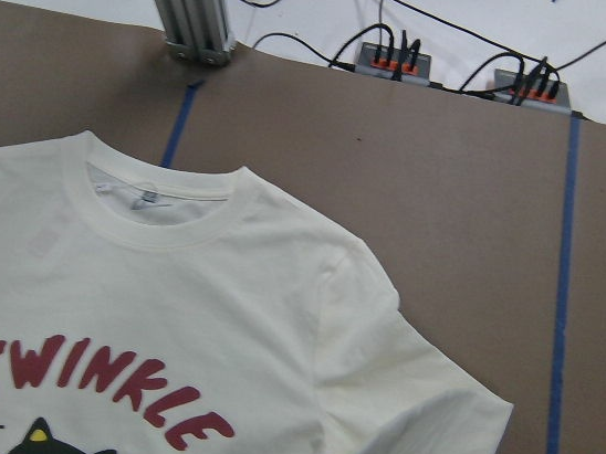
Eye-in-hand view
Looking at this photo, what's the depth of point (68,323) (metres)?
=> 0.459 m
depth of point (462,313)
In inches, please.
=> 18.6 in
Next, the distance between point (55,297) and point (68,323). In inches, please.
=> 1.1 in
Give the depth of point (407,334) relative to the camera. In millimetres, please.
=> 465 mm
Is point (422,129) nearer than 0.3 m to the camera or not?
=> no
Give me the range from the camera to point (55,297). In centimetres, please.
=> 46.7 cm
